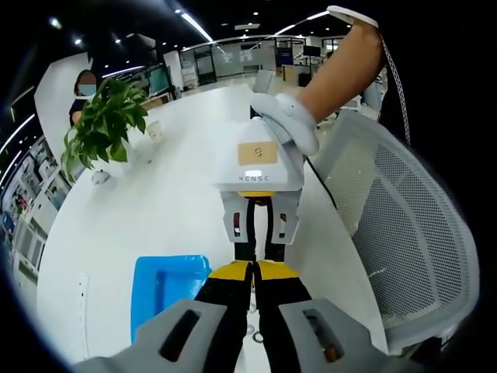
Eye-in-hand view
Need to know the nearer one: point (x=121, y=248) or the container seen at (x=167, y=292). The container seen at (x=167, y=292).
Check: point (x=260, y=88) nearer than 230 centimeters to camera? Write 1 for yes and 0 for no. 1
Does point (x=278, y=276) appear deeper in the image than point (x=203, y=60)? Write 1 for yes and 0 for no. 0
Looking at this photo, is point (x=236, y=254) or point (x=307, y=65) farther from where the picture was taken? Point (x=307, y=65).
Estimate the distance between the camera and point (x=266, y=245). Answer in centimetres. 17.5 centimeters.
